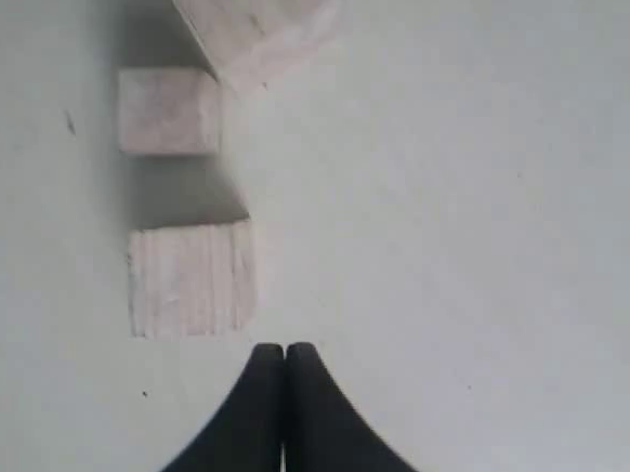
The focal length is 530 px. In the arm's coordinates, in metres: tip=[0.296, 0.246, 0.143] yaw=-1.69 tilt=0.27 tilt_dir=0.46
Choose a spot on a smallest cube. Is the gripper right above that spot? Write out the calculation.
Smallest cube: pixel (167, 110)
Where the gripper would land: (322, 255)
Error right in the picture ≈ -0.070 m
Error up in the picture ≈ 0.070 m
Picture right, in the arm's axes = (cos(yaw), sin(yaw)) = (cos(-1.69), sin(-1.69)) = (-0.119, -0.993)
Picture up, in the arm's axes = (-sin(yaw), cos(yaw)) = (0.993, -0.119)
Move = error right × picture right + error up × picture up = -0.070 × (-0.119, -0.993) + 0.070 × (0.993, -0.119) = (0.078, 0.061) m
Target = tip + move = (0.296, 0.246) + (0.078, 0.061) = (0.374, 0.307) m
Length of the move = √(0.078² + 0.061²) = 0.099 m
Lined up (within 0.02 m)? 0.099 ≥ 0.02, so no
